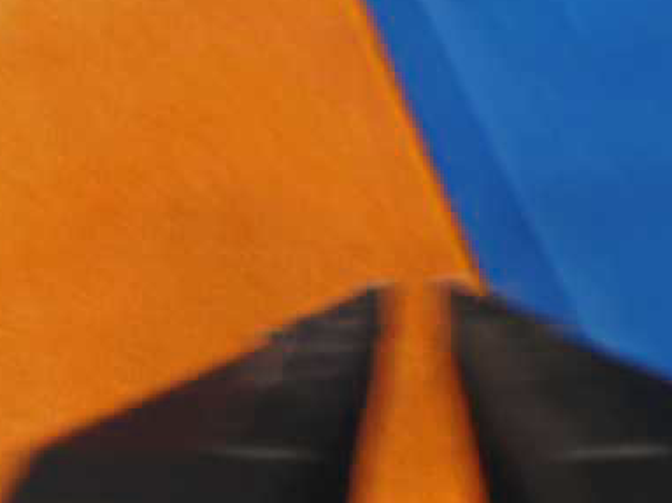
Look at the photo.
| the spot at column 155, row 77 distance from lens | 13.2 in. |
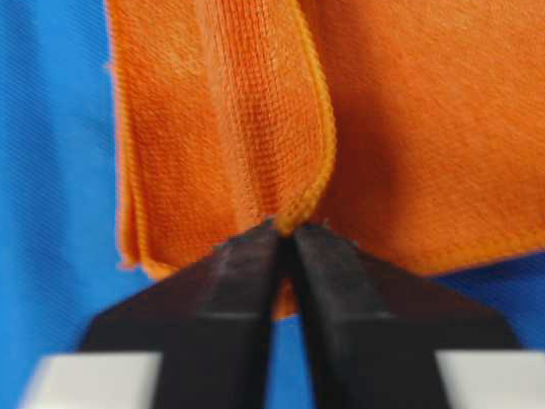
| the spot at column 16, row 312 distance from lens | 8.3 in. |
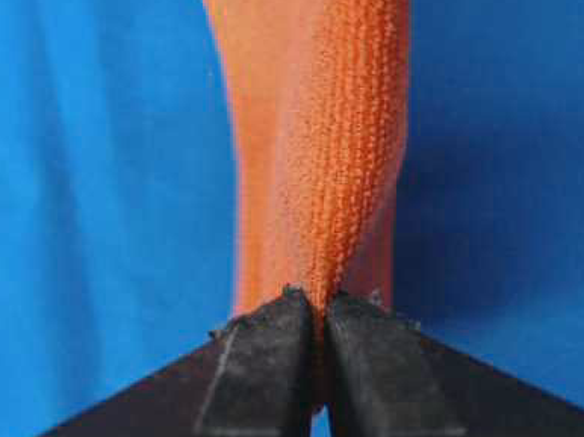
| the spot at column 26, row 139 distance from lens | 14.3 in. |
